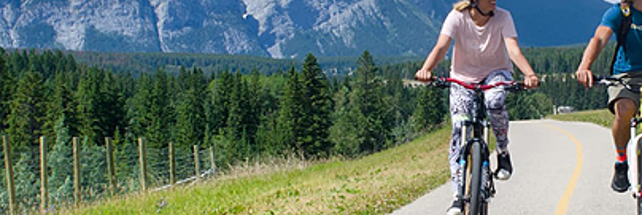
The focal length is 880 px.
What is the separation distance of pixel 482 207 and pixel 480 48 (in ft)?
4.33

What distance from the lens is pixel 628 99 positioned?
288 inches

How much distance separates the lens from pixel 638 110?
7277 mm

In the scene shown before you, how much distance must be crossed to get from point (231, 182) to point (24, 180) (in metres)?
23.9

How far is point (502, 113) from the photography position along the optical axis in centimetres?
738

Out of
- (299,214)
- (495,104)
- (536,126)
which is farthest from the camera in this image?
(536,126)

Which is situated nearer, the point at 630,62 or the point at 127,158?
the point at 630,62

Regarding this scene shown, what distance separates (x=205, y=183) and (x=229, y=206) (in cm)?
766

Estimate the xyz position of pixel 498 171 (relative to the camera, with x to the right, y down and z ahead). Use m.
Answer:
(1.56, 0.56, 7.75)

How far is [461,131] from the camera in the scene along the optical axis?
7.34m

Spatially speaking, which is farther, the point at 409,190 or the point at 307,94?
the point at 307,94

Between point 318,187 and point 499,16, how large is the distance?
289 inches

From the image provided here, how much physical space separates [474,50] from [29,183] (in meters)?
34.5

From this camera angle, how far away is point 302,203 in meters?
11.2

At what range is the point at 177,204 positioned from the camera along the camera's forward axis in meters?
13.0

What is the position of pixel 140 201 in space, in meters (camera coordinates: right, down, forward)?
(-2.89, 1.50, 14.24)

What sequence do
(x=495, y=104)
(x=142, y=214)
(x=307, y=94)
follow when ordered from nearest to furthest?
1. (x=495, y=104)
2. (x=142, y=214)
3. (x=307, y=94)

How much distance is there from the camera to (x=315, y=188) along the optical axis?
13.8 metres

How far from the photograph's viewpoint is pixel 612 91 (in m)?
7.44

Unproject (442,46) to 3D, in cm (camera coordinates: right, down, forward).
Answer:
(100, -50, 724)

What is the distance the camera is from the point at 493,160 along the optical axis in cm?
1695

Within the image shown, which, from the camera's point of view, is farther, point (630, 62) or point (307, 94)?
point (307, 94)

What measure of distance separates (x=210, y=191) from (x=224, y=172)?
946cm
